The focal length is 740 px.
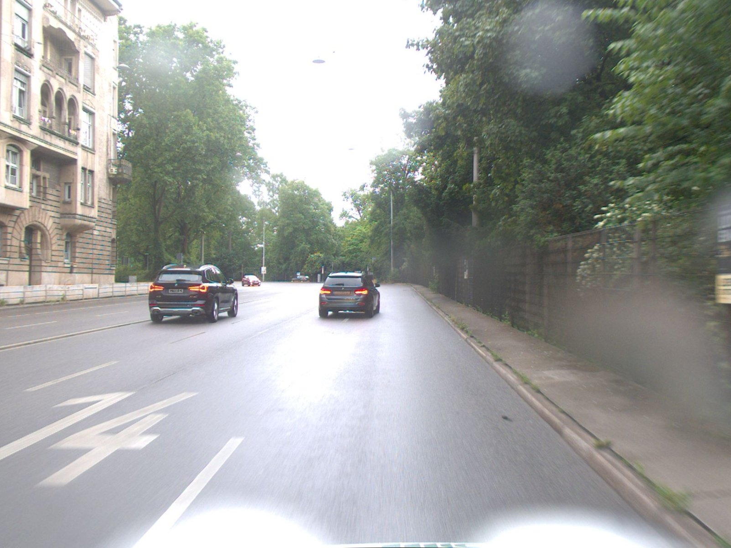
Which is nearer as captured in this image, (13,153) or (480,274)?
(480,274)

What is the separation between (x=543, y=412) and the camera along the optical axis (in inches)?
314

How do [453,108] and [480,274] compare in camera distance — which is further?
[480,274]

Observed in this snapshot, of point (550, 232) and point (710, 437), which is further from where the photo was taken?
point (550, 232)

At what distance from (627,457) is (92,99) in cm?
4595

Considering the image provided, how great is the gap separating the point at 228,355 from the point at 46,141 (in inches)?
1240

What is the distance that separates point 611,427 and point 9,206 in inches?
1439

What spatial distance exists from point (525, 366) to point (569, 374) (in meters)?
1.15

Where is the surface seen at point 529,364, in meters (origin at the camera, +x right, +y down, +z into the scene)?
(2.45, 1.28, 10.89)

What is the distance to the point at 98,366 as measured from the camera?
11746 millimetres

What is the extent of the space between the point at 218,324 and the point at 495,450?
50.1 feet

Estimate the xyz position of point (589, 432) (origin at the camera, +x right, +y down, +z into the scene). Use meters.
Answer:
(2.01, 1.35, 6.54)

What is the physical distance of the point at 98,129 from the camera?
46.9 m

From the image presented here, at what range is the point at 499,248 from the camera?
70.3ft

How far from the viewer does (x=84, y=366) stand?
1184 centimetres

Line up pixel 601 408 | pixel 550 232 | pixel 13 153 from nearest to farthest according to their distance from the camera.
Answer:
pixel 601 408 → pixel 550 232 → pixel 13 153

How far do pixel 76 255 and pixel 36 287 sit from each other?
36.6 feet

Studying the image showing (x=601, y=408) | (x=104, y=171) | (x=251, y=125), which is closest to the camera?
(x=601, y=408)

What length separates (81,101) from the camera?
44.3m

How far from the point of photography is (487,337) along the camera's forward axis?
15230mm

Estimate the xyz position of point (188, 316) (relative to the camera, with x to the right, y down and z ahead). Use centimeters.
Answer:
(-487, 112, 2070)

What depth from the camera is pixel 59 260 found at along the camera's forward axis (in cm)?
4365

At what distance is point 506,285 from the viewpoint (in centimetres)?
1971
